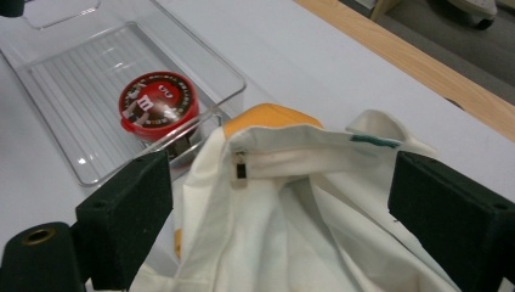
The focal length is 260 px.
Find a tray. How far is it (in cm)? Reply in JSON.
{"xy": [120, 41], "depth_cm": 36.6}
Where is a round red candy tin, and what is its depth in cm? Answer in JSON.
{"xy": [158, 104], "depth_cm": 21.8}
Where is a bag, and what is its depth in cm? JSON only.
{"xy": [322, 187], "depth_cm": 23.7}
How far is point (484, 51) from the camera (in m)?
1.37
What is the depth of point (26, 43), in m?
0.35
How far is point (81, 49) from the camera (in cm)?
35.5
